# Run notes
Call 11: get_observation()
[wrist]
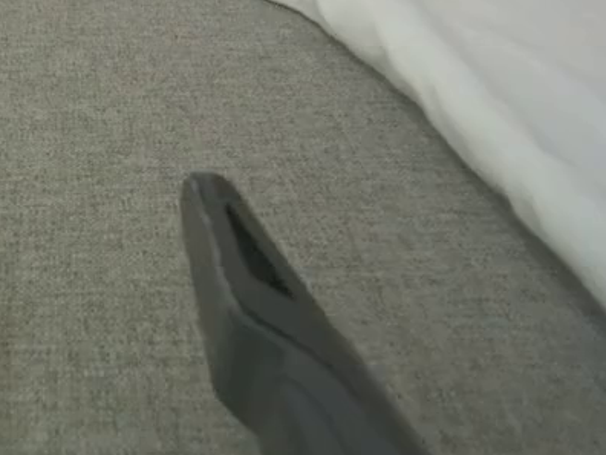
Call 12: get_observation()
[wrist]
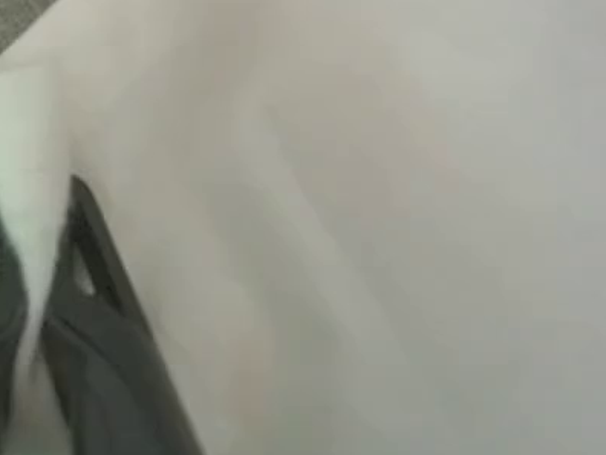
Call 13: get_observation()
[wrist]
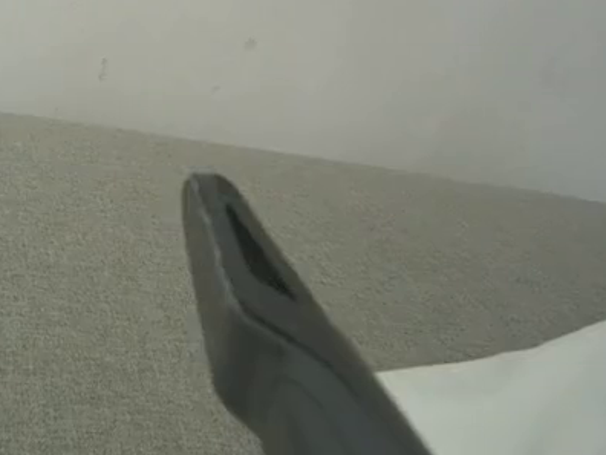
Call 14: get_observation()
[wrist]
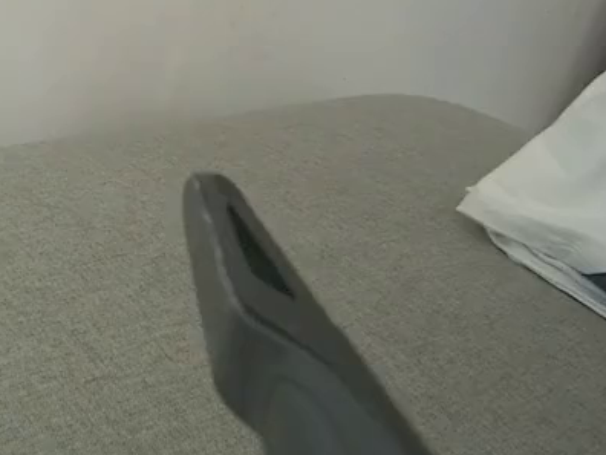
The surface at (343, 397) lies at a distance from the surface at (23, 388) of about 20 centimeters.
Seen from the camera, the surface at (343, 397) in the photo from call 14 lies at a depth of 8 centimeters.
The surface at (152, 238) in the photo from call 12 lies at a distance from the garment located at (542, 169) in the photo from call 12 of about 7 centimeters.
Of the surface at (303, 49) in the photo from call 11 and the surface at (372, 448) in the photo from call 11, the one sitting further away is the surface at (303, 49) in the photo from call 11.
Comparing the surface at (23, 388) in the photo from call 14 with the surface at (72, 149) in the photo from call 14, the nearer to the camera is the surface at (23, 388) in the photo from call 14.
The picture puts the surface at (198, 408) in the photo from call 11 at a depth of 13 centimeters.
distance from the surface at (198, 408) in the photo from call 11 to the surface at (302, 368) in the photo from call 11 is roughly 5 centimeters
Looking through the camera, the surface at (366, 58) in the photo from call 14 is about 81 centimeters away.
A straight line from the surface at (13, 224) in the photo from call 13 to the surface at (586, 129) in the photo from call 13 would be 66 centimeters long.
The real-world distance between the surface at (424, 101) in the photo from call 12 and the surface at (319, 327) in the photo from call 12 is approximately 5 centimeters.
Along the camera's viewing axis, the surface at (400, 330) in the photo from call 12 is 13 centimeters out.
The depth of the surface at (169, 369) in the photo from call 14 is 28 centimeters.
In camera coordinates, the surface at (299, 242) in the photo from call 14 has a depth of 38 centimeters.
